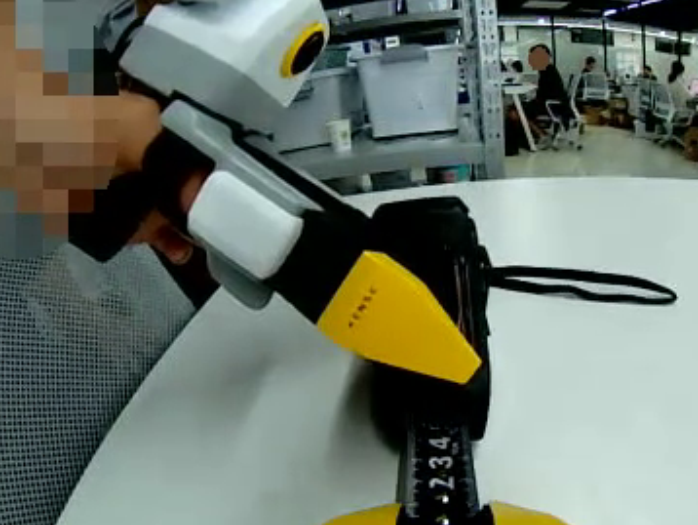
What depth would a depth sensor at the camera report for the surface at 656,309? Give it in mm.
197 millimeters
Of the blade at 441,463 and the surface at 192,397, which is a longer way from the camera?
the surface at 192,397
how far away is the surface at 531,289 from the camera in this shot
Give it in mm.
244 millimeters
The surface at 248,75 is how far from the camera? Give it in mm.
145 millimeters
